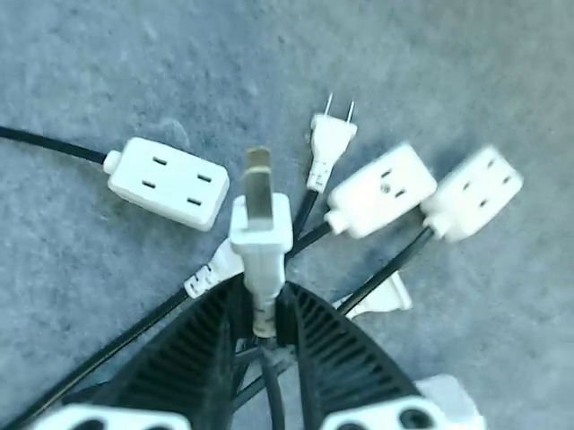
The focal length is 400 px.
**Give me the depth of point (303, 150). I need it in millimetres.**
218

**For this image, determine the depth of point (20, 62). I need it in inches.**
7.9

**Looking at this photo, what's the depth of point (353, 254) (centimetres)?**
21.3

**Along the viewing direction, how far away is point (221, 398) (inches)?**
3.5

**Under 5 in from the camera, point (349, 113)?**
no

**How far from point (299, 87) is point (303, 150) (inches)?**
1.5

